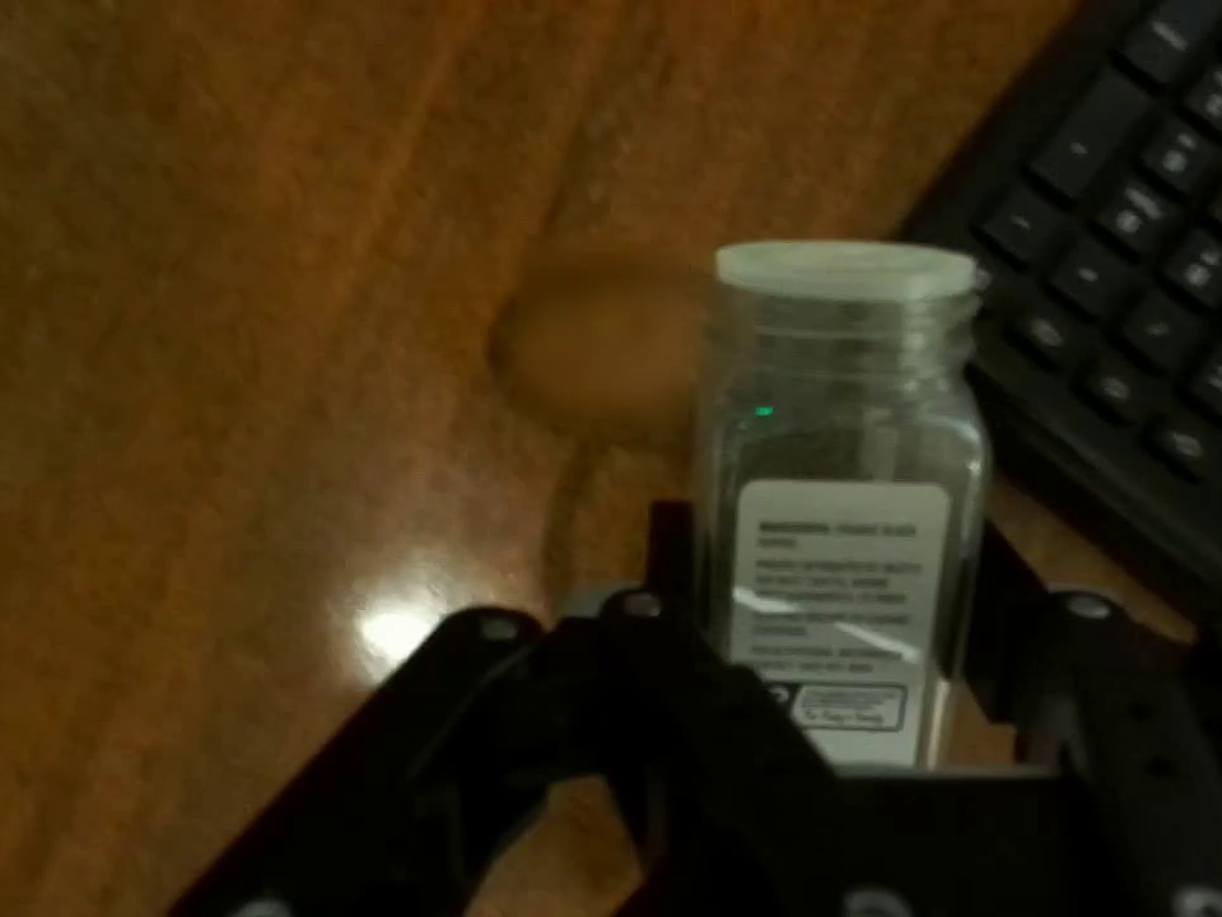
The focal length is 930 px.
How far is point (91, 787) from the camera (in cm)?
22.2
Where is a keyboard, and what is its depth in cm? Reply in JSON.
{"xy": [1186, 195], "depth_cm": 21.6}
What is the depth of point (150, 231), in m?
0.236
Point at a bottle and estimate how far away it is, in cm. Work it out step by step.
Position in the image: (842, 466)
Edges: (695, 508), (984, 508)
Span in the image = 984 − 695 = 289 px
Actual span ≈ 4.2 cm
Depth = focal length × actual span ÷ span in the image = 930 × 4.2 ÷ 289 = 13.5 cm
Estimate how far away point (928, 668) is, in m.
0.142
